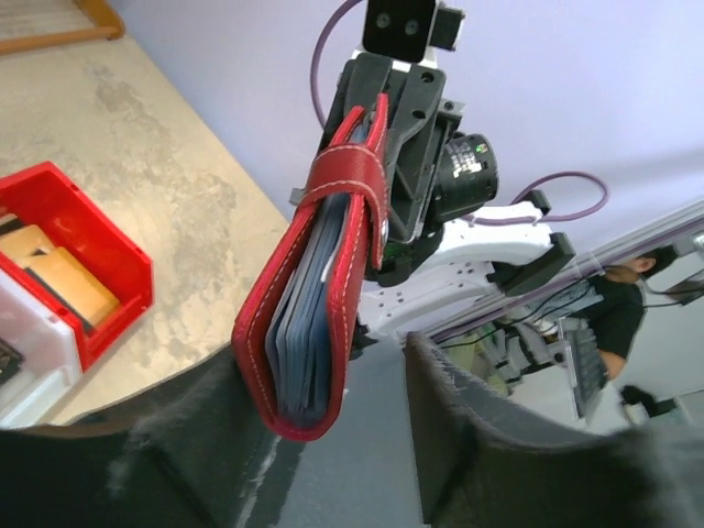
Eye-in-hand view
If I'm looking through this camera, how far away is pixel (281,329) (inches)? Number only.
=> 3.8
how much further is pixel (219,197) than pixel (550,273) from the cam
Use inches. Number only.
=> 8.9
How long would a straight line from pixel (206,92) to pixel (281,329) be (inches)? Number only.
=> 33.3
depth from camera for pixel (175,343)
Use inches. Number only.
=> 21.3
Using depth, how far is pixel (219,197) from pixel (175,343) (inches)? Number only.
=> 11.7
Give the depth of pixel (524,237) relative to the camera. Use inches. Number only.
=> 18.7
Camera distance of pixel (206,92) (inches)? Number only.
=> 32.2
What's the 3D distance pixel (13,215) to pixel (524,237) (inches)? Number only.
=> 21.7
